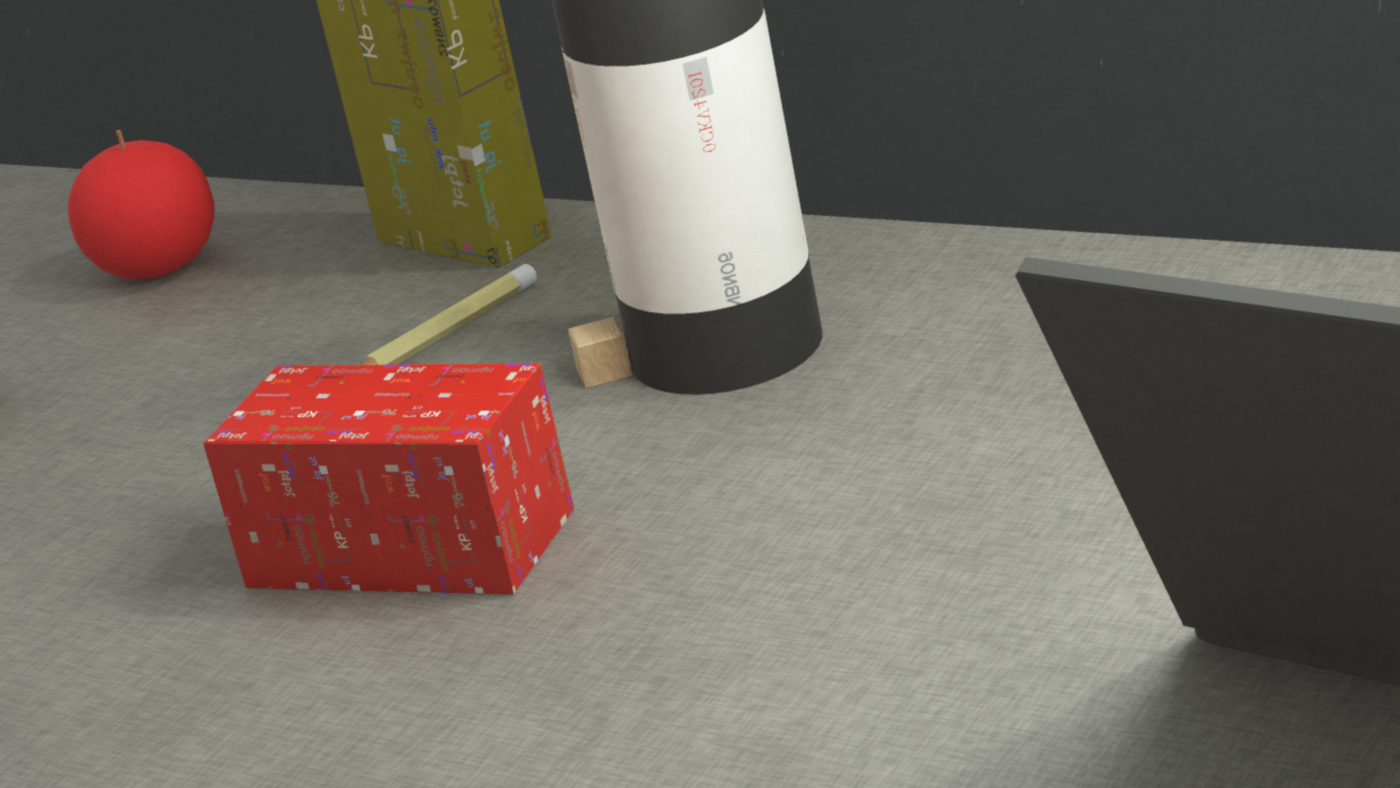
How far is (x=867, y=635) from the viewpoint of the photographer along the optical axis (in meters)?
1.05

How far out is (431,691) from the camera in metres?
1.08

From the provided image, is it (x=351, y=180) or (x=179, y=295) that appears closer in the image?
(x=179, y=295)

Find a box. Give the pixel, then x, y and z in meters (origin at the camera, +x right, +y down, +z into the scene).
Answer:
(392,477), at (-0.120, 0.033, 1.121)

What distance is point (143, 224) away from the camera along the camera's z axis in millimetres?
1455

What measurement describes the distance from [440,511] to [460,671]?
0.07 metres

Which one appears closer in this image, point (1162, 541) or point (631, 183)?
point (1162, 541)

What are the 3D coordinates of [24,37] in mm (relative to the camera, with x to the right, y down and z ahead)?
(-453, -239, 1924)

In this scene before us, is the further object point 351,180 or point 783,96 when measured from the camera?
point 351,180

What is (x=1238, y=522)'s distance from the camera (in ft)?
3.07

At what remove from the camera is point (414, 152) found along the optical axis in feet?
4.68

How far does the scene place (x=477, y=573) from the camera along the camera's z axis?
1130 millimetres

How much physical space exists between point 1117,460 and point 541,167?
0.85 meters

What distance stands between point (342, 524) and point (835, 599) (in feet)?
0.67

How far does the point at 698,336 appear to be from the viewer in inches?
48.97

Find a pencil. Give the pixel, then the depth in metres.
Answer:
[453, 317], 1.361 metres

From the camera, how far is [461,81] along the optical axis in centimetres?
138.2

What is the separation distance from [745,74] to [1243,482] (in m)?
0.37

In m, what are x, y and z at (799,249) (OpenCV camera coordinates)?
(0.044, -0.063, 1.256)
